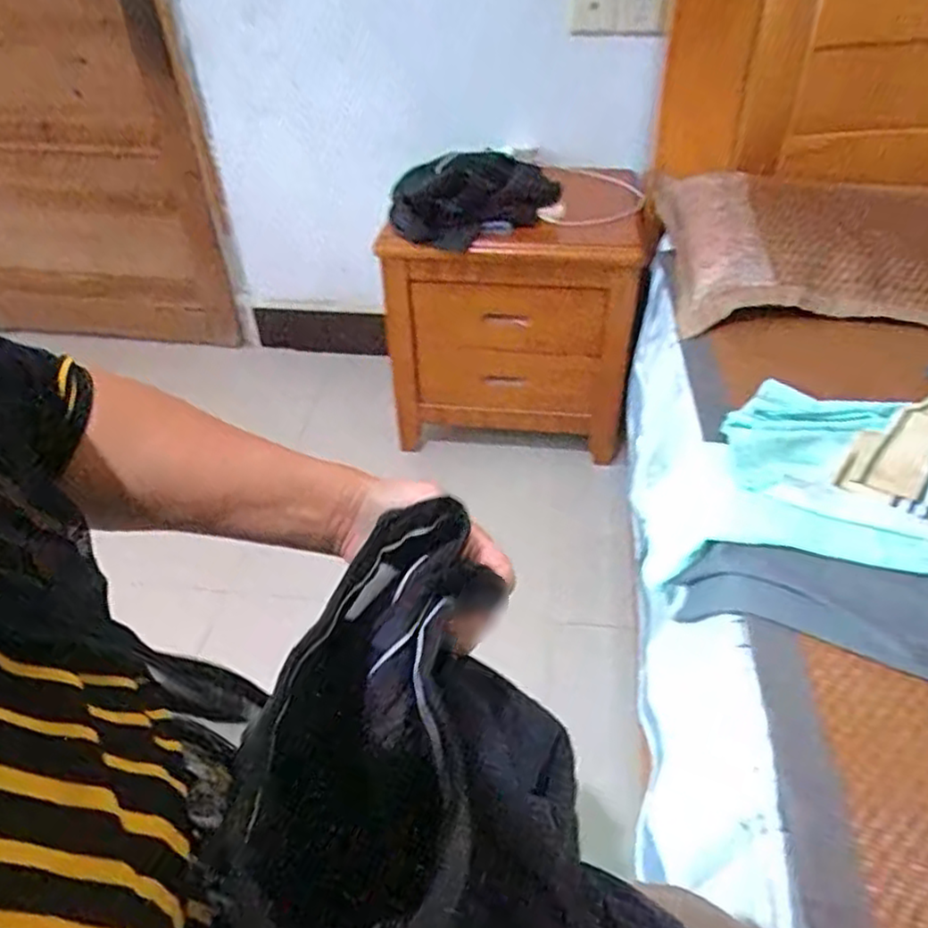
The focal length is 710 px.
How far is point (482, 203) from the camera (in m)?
1.340
